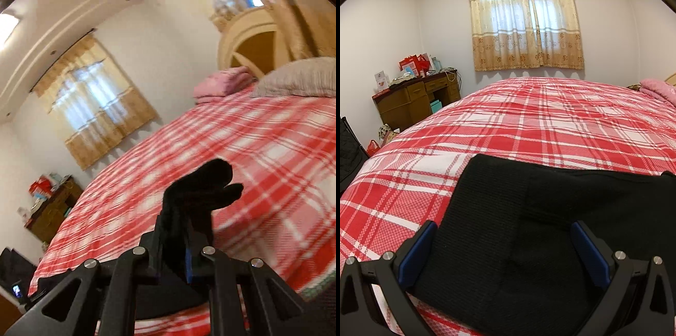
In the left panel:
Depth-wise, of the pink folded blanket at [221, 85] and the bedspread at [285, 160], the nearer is the bedspread.
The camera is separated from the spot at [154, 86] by 2.05 metres.
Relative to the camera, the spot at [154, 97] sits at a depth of 2.10 metres.
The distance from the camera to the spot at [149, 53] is 1.88 metres.
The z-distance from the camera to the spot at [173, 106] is 2.17 metres.
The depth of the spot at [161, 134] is 1.31 metres.
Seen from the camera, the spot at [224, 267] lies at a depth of 0.06 metres.
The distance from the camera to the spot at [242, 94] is 0.90 metres.
